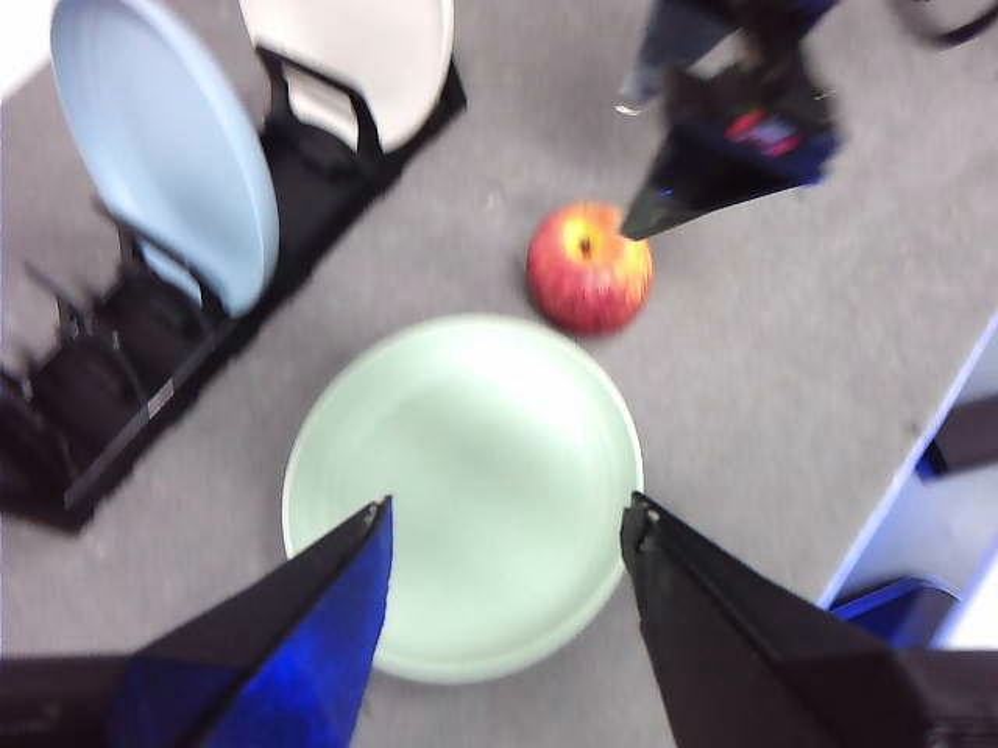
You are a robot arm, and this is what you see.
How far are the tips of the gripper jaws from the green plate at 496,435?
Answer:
11.5 inches
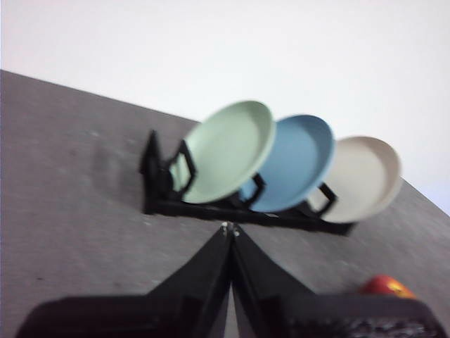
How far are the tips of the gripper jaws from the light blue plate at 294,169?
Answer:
17.2 inches
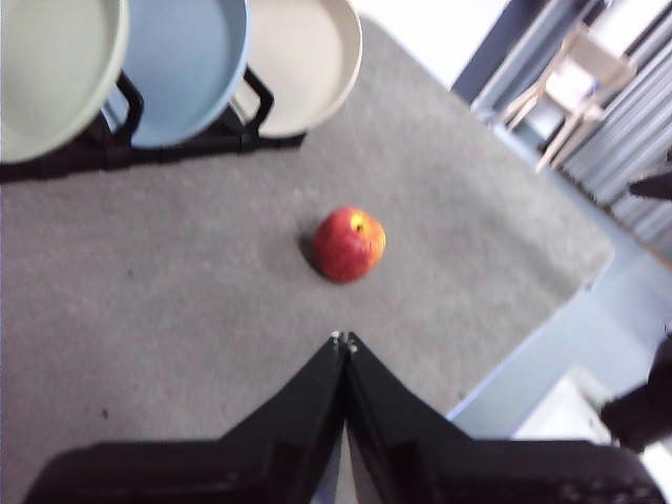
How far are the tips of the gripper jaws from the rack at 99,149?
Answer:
16.4 inches
